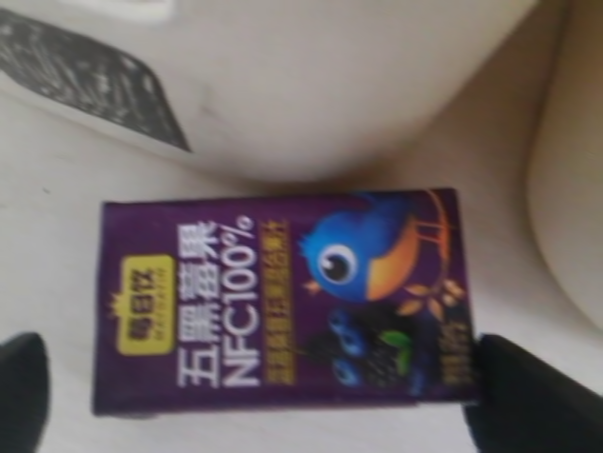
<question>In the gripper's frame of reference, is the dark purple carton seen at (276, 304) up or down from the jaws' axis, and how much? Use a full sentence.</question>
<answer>In the gripper's frame, the dark purple carton seen at (276, 304) sits relative to its pointing line, up or down, at 1.6cm up.</answer>
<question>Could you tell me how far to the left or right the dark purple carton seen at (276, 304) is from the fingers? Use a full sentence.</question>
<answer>Relative to the jaws, the side-to-side position of the dark purple carton seen at (276, 304) is 0.3cm right.</answer>
